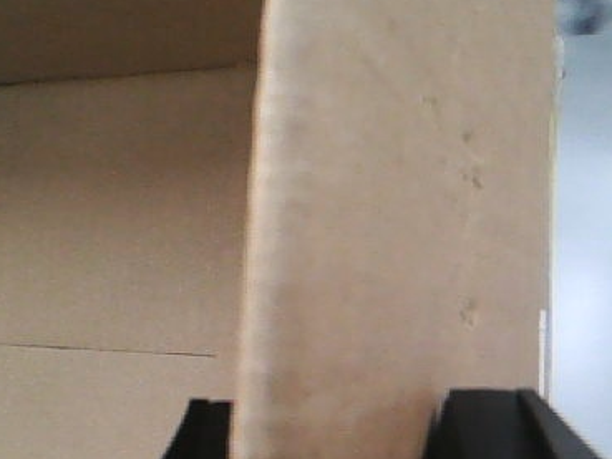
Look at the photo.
[request] depth from camera for the spot at pixel 476,207
[reply] Around 0.154 m
[request] I want to know how far the spot at pixel 27,221 is from the camera.
[reply] Around 0.390 m
[request] Work out how far the spot at pixel 246,9 is from the camera's viewpoint.
[reply] Around 0.292 m
[request] Taking depth into account, what's the distance between the spot at pixel 476,207 and the spot at pixel 48,32?
[reply] Around 0.226 m
[request] Please tell me whether the spot at pixel 48,32 or the spot at pixel 417,416 is farther from the camera.
[reply] The spot at pixel 48,32
